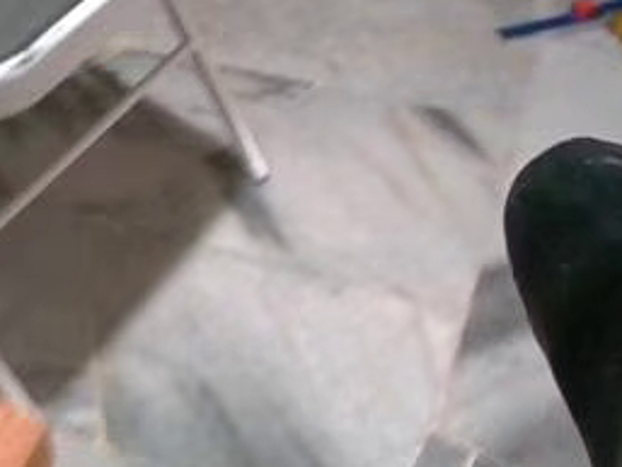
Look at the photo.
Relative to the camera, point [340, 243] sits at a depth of 1.116 meters.
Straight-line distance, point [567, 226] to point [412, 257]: 1.017 meters.
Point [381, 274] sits 1.090 meters from the camera.
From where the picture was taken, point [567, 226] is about 0.097 meters away.
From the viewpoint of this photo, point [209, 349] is 1.004 meters away.
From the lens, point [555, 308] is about 0.098 meters away.
